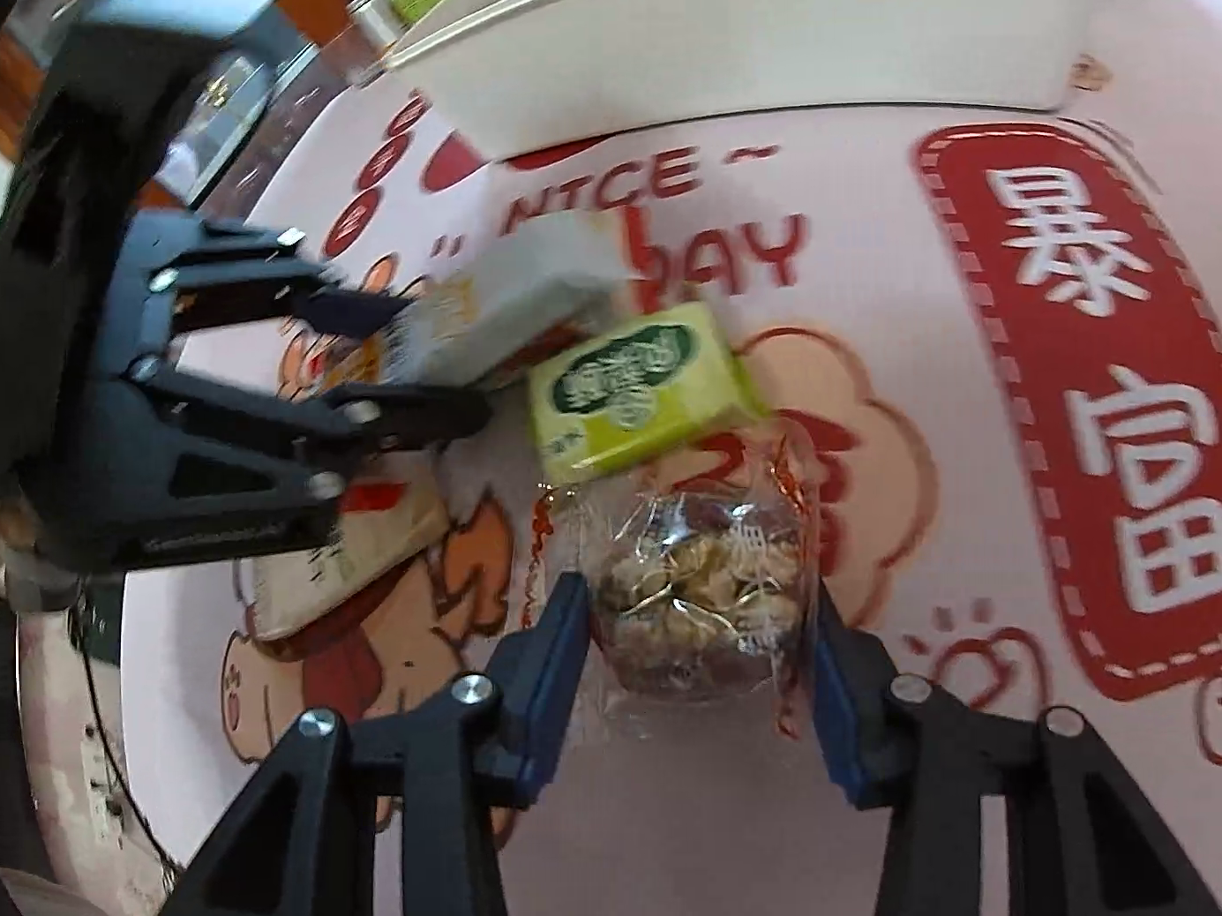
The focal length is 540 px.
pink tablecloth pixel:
(x=805, y=867)
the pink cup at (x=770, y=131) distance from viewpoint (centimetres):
not in frame
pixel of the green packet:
(x=640, y=390)
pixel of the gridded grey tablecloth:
no gridded grey tablecloth visible
